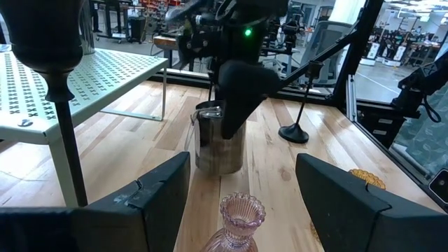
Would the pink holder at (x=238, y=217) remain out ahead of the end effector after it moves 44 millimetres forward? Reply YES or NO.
YES.
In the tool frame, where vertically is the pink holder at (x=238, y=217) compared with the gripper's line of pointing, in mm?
88 millimetres down relative to the gripper axis.
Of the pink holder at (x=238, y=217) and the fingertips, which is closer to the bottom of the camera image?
The pink holder at (x=238, y=217) is closer to the bottom edge than the fingertips.
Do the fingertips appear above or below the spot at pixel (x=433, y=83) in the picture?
In the picture, the fingertips are below the spot at pixel (x=433, y=83).
